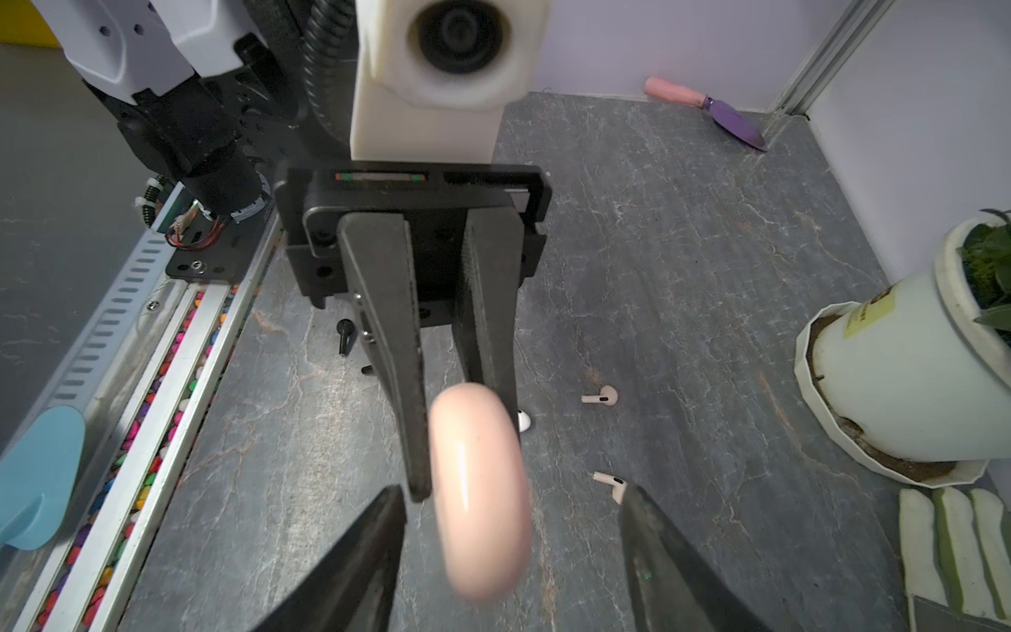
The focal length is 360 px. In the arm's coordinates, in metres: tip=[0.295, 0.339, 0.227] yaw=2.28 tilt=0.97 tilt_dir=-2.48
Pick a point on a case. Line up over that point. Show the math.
Case: pixel (480, 493)
Where the gripper would land: (507, 506)
Error right in the picture ~ -0.007 m
Error up in the picture ~ 0.002 m
Picture right, in the arm's axes = (cos(yaw), sin(yaw)) = (cos(2.28), sin(2.28)) = (-0.651, 0.759)
Picture up, in the arm's axes = (-sin(yaw), cos(yaw)) = (-0.759, -0.651)
Move = error right * picture right + error up * picture up = -0.007 * (-0.651, 0.759) + 0.002 * (-0.759, -0.651) = (0.003, -0.007) m
Goal = tip + move = (0.295, 0.339) + (0.003, -0.007) = (0.298, 0.332) m
Length of the move = sqrt(0.003**2 + (-0.007)**2) = 0.008 m
Lined up before the move (within 0.02 m)? 0.008 < 0.02, so yes
